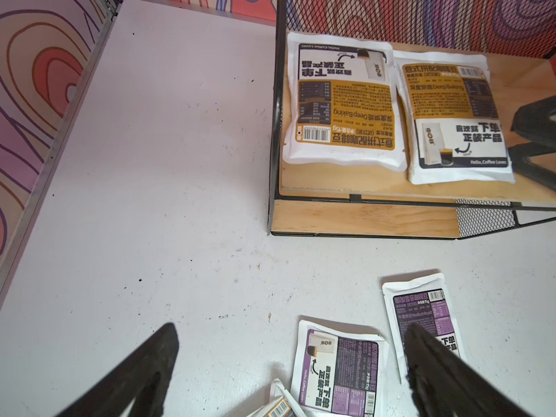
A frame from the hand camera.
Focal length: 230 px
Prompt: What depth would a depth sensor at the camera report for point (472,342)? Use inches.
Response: 12.5

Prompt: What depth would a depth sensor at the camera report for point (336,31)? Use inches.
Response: 18.1

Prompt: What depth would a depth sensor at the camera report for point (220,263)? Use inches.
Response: 12.9

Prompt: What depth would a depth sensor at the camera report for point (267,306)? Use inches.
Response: 12.5

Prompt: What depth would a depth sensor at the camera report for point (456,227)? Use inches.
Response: 13.4

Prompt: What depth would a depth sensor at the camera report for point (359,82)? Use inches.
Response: 7.5

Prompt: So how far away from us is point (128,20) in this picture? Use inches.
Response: 16.5

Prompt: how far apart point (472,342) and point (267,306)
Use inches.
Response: 11.5

